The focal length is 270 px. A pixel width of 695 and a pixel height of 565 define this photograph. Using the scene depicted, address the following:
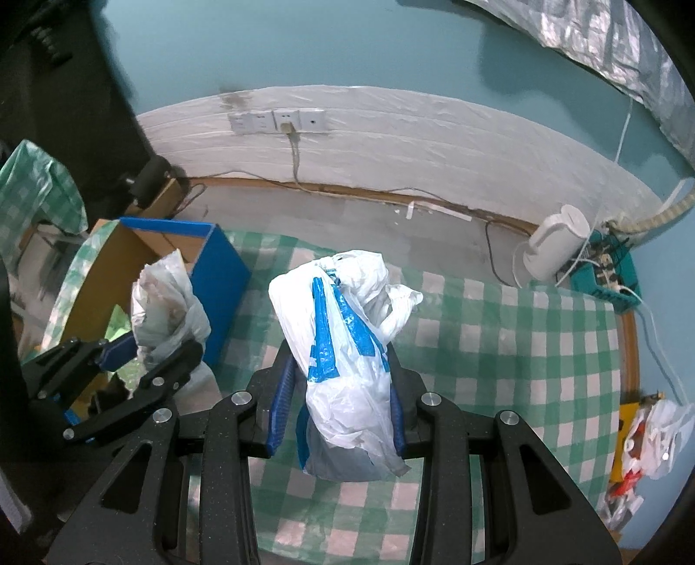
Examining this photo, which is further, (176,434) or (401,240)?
(401,240)

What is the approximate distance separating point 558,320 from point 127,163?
4.736 feet

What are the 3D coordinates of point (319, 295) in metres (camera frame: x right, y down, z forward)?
(-0.006, 0.005, 0.101)

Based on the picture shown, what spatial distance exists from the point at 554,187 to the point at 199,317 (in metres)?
0.982

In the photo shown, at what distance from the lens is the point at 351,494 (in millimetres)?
237

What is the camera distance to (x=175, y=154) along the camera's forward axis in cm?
93.1

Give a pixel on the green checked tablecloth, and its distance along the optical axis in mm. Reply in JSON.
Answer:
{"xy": [500, 348], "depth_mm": 306}

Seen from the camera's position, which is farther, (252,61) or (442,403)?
(252,61)

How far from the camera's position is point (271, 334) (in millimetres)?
319

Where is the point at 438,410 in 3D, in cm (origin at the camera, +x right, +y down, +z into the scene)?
(3.1, 3.8, 6.9)

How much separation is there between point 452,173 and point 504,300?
0.576m

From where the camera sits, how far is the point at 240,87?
2.056 feet

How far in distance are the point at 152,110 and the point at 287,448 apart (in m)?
1.188

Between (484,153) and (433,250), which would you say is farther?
(433,250)

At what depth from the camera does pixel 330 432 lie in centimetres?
8.4

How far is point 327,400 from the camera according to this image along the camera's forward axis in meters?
0.085

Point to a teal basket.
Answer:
(608, 278)

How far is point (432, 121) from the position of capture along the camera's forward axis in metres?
0.607

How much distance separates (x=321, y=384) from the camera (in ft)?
0.285
